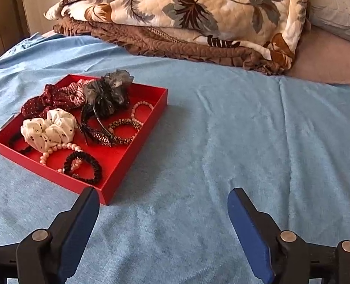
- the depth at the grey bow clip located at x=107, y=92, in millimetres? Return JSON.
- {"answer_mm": 375}
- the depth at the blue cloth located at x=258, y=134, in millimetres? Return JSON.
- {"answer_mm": 367}
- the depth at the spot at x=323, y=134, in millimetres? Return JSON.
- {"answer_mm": 363}
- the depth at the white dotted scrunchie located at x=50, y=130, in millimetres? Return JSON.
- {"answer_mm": 310}
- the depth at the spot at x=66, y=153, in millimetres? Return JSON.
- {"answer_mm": 317}
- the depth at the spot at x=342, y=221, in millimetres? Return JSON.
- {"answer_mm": 235}
